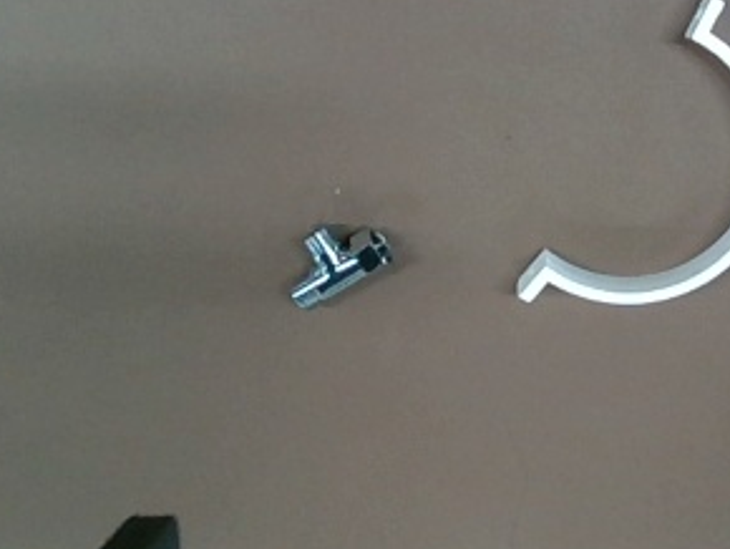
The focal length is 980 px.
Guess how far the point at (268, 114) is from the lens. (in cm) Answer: roughly 54.4 centimeters
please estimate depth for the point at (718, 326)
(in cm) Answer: roughly 54.4 centimeters
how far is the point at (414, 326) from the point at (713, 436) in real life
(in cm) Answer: roughly 18.9 centimeters
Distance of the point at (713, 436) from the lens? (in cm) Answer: roughly 56.6 centimeters
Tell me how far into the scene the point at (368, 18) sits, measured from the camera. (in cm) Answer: roughly 52.0 centimeters
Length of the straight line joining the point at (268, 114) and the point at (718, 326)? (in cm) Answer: roughly 28.1 centimeters
